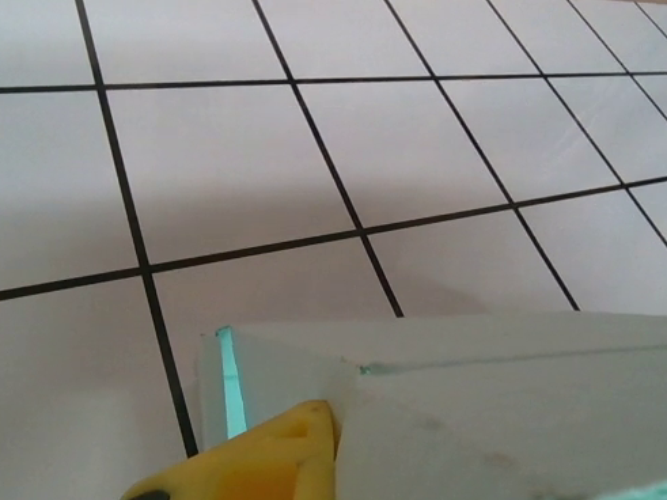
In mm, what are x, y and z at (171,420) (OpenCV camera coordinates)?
(-56, 59, 186)

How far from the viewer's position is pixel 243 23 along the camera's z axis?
1.009 feet

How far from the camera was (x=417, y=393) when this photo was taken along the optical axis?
2.80 inches

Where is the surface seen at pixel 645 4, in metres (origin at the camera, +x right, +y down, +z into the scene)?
(0.306, -0.240, 0.520)

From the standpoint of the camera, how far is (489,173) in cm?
31.0

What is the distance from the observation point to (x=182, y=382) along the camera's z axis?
0.193m

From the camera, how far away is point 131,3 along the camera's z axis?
0.938ft

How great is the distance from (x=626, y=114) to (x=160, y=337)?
36.8 centimetres

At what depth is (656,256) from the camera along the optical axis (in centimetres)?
32.0

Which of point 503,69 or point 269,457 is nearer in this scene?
point 269,457

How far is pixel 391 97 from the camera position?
1.039ft

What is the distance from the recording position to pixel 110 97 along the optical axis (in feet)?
0.817

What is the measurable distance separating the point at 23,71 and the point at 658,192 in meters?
0.378

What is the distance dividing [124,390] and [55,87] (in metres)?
0.147

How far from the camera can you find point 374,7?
1.181ft

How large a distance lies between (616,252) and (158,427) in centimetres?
26.3

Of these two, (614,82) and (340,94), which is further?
(614,82)

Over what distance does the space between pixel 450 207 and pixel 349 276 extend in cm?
7.8

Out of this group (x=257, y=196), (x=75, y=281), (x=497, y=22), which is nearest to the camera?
(x=75, y=281)

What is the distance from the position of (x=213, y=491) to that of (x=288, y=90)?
0.253m

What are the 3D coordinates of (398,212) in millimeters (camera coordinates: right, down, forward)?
(33, -19, 270)

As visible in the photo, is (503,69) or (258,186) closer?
(258,186)

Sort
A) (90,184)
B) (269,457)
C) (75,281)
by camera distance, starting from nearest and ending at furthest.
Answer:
(269,457)
(75,281)
(90,184)
